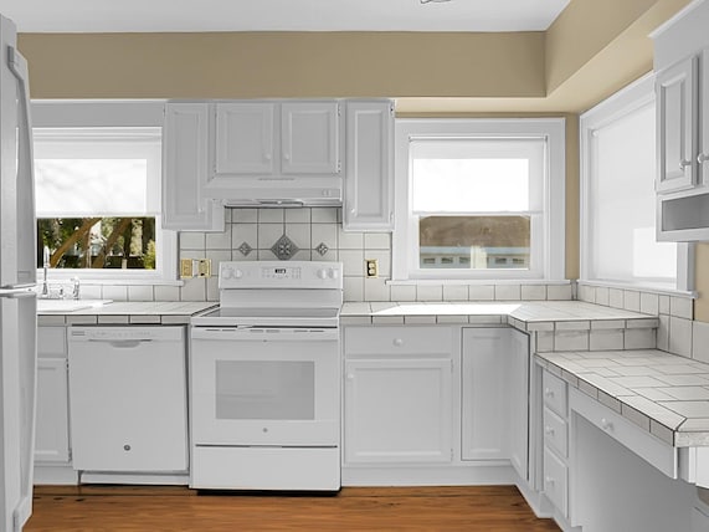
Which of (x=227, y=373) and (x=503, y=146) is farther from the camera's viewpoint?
(x=503, y=146)

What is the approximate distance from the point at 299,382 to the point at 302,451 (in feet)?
1.15

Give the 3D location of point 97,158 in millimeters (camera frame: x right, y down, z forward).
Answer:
(-1607, -672, 3741)

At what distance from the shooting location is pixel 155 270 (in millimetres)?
3788

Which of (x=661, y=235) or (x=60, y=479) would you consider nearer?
(x=661, y=235)

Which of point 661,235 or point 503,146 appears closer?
point 661,235

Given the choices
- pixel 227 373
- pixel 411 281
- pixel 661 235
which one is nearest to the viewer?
pixel 661 235

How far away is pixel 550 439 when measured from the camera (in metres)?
2.62

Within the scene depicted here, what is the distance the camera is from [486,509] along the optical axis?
2893 millimetres

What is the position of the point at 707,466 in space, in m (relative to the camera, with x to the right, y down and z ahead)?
(0.93, 0.53, 1.55)

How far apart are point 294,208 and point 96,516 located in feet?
6.44

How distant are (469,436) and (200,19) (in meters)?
2.62

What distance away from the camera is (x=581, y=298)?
11.9 feet

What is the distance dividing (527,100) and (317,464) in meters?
2.28

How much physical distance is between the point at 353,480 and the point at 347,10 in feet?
8.00

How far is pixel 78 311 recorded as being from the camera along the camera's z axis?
3.13m

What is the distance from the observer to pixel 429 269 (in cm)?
377

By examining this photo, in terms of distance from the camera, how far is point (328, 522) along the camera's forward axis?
2.75m

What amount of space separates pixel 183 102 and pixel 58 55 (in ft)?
2.43

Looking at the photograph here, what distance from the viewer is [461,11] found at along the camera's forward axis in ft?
10.1

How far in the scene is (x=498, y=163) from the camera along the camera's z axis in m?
3.75

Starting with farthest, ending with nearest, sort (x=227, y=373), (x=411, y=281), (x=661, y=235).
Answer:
(x=411, y=281) → (x=227, y=373) → (x=661, y=235)

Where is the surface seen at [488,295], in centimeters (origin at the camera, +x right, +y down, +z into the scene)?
(83, 18, 369)
